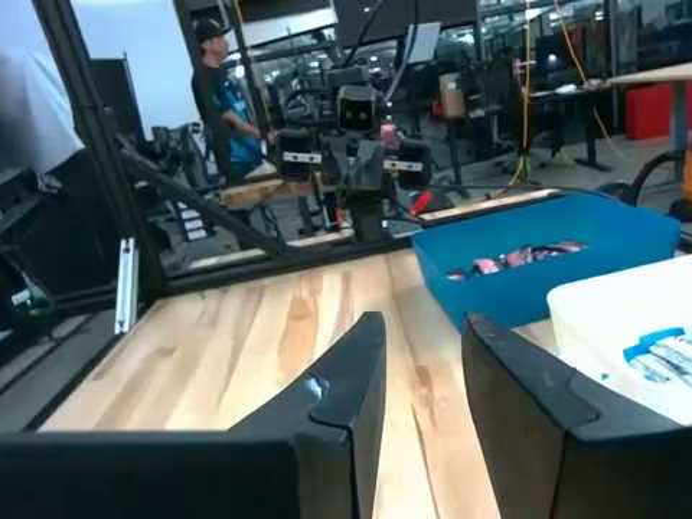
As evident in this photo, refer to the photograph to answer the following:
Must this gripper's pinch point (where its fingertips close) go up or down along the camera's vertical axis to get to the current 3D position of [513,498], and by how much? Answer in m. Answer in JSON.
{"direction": "down", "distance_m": 0.021}

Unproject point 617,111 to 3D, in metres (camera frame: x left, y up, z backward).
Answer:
(-2.324, 1.267, -3.793)

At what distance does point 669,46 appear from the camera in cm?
340.4

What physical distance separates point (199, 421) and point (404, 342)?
0.646 feet

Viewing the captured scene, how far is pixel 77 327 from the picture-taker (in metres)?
0.717

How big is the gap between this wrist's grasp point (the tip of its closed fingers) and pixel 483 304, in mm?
357

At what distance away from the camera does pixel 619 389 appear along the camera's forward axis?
253 millimetres

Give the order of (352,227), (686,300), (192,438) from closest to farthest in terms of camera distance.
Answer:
(192,438) < (686,300) < (352,227)

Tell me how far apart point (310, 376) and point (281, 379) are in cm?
38.8

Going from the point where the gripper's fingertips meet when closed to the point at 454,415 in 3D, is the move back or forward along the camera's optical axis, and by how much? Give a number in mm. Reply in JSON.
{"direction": "forward", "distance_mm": 238}

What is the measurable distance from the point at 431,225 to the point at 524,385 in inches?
26.80

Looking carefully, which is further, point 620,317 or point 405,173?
point 405,173

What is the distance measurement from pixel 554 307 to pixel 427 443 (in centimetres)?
13.1

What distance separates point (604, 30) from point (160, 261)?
12.117 ft

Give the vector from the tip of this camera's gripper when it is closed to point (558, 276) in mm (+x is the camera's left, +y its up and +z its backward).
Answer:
(-187, 2, -334)

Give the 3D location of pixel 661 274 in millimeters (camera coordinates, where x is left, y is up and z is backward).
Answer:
(-246, -12, -343)

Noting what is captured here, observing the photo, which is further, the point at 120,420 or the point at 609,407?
the point at 120,420

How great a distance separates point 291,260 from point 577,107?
11.250 ft

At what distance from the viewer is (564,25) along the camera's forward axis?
10.271ft

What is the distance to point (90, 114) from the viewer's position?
27.20 inches

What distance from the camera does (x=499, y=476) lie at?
0.082 metres

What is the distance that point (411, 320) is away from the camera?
1.646 feet

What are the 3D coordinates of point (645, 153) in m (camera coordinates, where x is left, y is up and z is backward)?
(-2.414, 0.857, -3.557)

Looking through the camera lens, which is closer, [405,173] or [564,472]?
[564,472]

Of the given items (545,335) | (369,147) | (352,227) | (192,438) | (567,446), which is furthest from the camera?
(352,227)

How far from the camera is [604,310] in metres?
0.350

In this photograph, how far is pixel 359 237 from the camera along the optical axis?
2.446ft
